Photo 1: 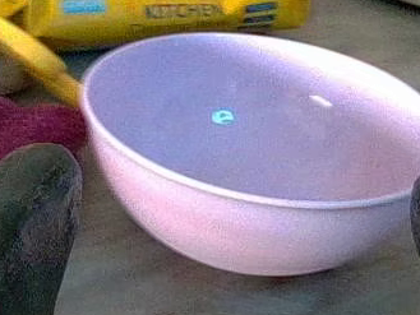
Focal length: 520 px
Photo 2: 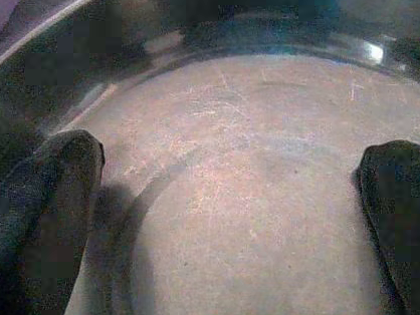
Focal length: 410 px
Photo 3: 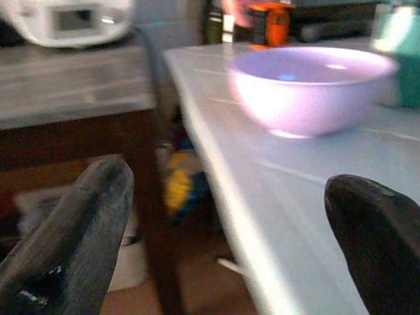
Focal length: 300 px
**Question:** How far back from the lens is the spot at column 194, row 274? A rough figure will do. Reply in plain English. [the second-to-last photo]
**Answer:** About 9 centimetres.

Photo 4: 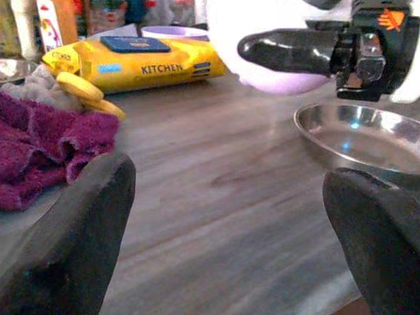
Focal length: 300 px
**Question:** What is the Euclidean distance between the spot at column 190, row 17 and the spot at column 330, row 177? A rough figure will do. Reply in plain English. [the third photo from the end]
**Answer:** Straight line: 6 centimetres.

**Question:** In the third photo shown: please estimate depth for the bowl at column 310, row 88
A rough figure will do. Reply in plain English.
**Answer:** Maybe 21 centimetres.

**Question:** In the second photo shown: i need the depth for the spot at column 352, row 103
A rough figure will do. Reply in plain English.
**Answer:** Approximately 11 centimetres.

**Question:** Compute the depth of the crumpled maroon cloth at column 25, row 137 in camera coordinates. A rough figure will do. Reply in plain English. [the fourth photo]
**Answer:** That's 22 centimetres.

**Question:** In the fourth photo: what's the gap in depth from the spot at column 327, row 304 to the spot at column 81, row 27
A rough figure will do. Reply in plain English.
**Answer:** It's 34 centimetres deeper.

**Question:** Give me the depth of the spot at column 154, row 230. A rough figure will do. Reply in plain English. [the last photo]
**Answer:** The camera is 19 centimetres from the spot at column 154, row 230.

